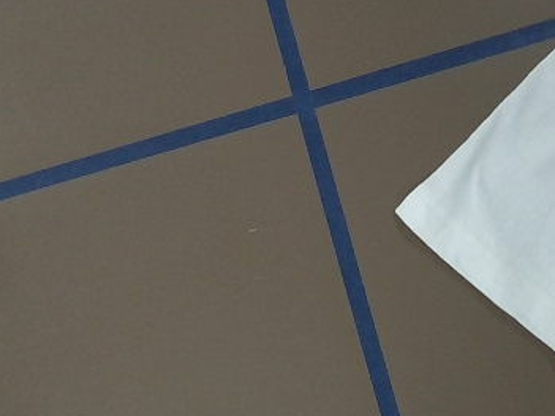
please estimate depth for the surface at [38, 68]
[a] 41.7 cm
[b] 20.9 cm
a
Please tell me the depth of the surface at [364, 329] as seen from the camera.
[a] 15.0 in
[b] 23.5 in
a
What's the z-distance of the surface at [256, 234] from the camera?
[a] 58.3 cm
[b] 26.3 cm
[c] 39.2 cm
c
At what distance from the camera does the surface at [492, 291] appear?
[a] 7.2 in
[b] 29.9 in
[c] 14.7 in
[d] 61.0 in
c
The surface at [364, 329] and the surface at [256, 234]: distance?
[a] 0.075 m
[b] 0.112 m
a
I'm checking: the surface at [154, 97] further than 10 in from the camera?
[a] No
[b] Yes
b
